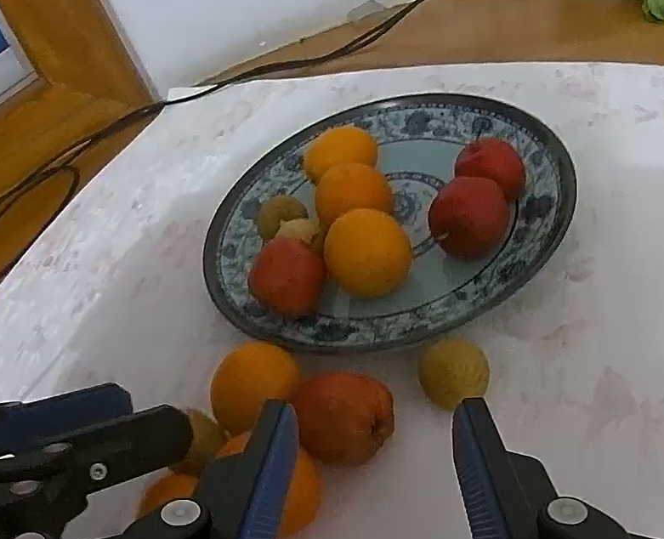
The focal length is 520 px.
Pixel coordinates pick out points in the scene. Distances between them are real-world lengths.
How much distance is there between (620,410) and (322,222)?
0.146m

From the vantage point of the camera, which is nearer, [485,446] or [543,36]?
[485,446]

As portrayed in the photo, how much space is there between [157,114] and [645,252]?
461 mm

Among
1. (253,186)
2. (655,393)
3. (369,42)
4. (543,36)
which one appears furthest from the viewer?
(369,42)

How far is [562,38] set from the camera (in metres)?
0.343

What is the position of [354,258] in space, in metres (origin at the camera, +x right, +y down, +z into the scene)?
(0.009, -0.004, 0.198)

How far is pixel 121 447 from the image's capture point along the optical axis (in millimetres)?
138

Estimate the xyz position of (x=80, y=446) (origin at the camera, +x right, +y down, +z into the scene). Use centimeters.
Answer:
(-7.3, 5.0, 13.2)

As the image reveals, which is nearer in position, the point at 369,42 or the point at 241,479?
the point at 241,479

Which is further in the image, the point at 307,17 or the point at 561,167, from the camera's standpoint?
the point at 307,17

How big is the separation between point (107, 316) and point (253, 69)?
1.027ft

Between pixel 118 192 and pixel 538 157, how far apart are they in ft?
0.994

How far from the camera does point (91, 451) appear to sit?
132 mm

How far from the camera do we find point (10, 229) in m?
0.442

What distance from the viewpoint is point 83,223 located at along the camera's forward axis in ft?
1.202

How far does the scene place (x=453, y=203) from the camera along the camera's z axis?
0.642ft

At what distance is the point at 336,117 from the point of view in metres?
0.301

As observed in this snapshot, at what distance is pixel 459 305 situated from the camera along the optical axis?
0.624 ft

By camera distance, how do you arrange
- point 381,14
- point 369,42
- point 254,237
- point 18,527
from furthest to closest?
1. point 381,14
2. point 369,42
3. point 254,237
4. point 18,527

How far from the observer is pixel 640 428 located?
14.0 centimetres

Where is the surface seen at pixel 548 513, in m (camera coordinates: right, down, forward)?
(0.035, 0.040, 0.073)

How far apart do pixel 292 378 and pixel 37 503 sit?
0.324 ft

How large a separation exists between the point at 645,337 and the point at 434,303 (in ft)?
0.267
